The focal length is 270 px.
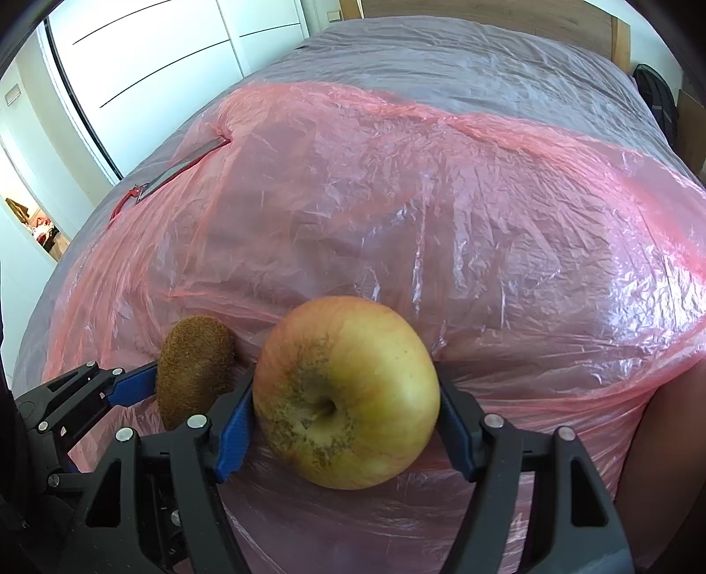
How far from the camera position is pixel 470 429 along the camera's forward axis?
6.9 centimetres

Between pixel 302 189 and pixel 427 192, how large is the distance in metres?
0.075

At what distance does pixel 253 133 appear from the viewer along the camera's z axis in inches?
6.46

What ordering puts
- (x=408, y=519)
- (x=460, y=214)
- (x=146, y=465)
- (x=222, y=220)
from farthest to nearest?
(x=222, y=220) → (x=460, y=214) → (x=408, y=519) → (x=146, y=465)

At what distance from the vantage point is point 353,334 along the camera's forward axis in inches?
3.04

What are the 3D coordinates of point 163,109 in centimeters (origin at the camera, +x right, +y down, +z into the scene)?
(-61.3, -63.0, 60.0)

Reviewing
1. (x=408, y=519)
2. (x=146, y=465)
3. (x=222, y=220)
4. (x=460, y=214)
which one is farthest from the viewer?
(x=222, y=220)

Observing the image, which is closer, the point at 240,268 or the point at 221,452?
the point at 221,452

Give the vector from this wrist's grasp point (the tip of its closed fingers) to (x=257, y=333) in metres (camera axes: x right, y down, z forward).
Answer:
(-0.044, -0.018, 0.000)

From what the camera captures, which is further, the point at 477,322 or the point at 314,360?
the point at 477,322

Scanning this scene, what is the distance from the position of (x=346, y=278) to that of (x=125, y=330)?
0.163 meters

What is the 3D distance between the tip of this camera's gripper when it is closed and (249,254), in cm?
8.3

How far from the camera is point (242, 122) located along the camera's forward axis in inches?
7.17

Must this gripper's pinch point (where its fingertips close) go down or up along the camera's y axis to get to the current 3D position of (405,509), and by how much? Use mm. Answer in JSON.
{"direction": "down", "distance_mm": 50}

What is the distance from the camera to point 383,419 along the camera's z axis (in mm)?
70

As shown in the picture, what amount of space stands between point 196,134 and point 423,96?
34.8cm

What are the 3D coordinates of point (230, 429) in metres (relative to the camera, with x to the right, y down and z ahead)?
(-0.036, 0.042, 0.073)

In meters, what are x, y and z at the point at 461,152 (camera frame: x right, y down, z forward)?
(0.084, -0.102, 0.161)

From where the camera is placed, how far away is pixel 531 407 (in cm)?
8.6

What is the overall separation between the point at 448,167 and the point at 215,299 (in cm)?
16.6

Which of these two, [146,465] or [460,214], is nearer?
[146,465]

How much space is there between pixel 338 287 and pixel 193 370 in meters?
0.079

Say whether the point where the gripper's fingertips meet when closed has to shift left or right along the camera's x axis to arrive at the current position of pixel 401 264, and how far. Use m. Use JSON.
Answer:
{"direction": "right", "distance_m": 0.026}

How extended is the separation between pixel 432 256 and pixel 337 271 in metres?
0.046

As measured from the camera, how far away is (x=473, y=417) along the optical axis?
74 millimetres

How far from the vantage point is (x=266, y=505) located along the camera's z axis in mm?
93

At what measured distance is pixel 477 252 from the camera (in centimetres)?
12.1
